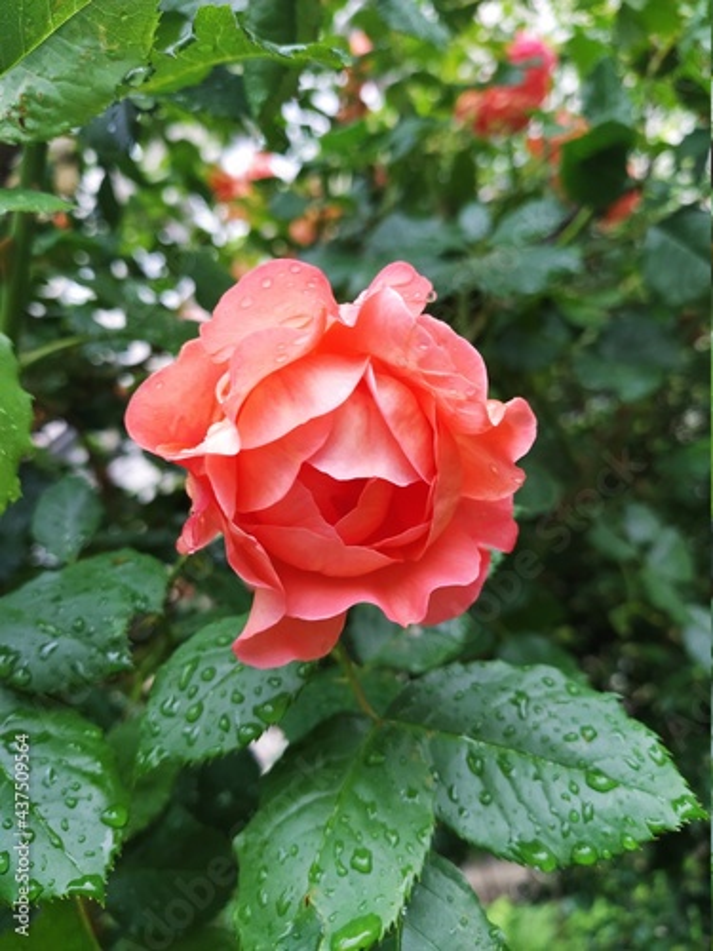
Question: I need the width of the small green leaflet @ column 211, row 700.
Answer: 24 millimeters

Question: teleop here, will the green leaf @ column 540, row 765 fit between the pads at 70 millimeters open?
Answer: Yes

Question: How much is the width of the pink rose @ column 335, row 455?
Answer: 77 millimeters

